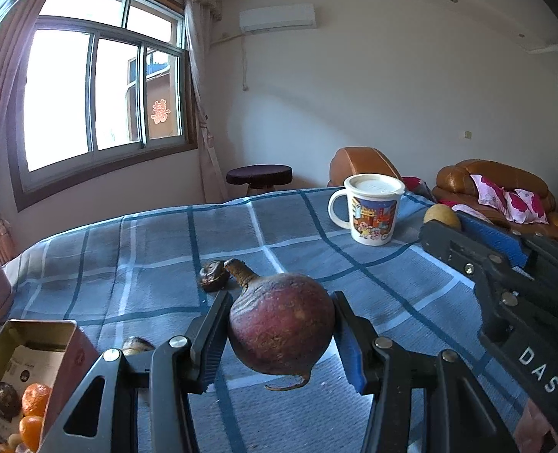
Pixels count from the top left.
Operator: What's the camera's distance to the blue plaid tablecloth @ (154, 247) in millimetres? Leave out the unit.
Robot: 329
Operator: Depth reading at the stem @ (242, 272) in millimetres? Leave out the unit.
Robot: 112
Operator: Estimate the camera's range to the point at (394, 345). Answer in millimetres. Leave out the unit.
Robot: 71
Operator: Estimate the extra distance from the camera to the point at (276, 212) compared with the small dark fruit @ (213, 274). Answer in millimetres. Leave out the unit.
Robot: 138
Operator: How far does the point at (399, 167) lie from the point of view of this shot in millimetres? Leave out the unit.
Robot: 2250
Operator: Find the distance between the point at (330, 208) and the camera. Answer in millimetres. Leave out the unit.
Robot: 391
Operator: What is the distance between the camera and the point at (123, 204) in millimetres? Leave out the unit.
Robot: 1329
